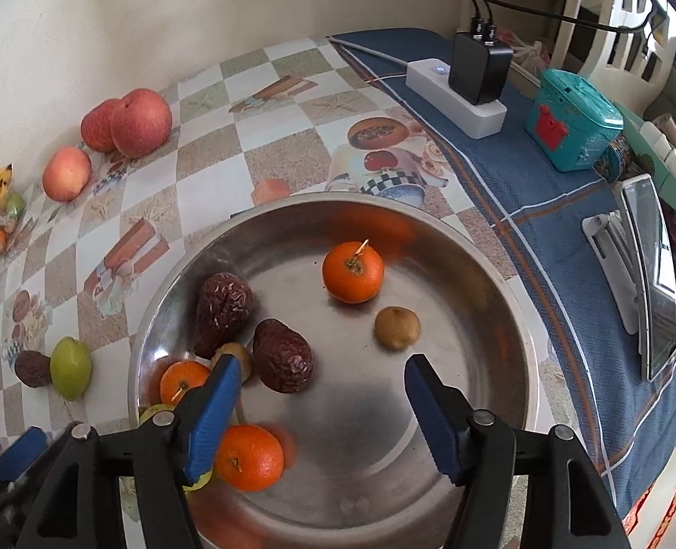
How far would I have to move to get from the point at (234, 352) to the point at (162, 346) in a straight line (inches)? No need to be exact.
Straight line: 2 in.

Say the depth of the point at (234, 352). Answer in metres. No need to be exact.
It's roughly 0.15 m from the lens.

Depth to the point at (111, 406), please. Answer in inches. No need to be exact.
That's 6 in.

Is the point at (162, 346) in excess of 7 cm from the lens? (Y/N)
Y.

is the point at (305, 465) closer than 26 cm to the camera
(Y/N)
Y.

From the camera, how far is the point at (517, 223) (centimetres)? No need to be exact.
Around 19 cm.

